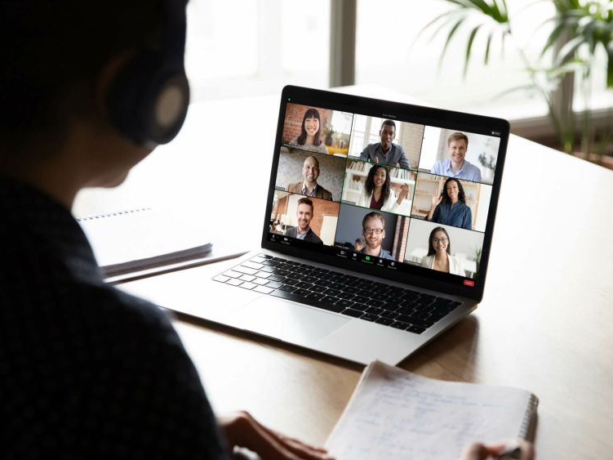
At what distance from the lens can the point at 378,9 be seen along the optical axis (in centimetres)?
320

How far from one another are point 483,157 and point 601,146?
7.75 ft

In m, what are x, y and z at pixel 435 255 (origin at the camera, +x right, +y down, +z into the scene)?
(0.17, 0.03, 1.13)

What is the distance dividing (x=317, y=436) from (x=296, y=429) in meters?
0.03

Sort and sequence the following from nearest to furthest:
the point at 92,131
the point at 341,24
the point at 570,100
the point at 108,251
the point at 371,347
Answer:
1. the point at 92,131
2. the point at 371,347
3. the point at 108,251
4. the point at 341,24
5. the point at 570,100

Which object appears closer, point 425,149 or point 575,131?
point 425,149

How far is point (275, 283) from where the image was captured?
45.7 inches

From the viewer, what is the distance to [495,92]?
371 cm

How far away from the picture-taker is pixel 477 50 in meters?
3.53

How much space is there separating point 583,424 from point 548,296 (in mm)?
308

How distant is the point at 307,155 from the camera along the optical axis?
1227 millimetres

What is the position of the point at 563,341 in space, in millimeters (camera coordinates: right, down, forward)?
(315, 136, 1038)

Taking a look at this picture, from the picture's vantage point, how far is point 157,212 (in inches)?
55.8

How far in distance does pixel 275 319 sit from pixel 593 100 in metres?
3.33

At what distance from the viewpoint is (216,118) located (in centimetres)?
204

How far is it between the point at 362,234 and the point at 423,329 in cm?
19

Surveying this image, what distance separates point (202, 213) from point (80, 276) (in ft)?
2.82

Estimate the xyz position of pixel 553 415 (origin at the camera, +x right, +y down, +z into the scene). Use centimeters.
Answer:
(26, 19, 89)

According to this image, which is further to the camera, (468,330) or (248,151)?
(248,151)

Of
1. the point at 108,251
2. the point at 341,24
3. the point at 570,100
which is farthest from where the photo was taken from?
the point at 570,100

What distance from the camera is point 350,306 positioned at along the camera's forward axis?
1100 millimetres

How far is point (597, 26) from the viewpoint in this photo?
2979 millimetres
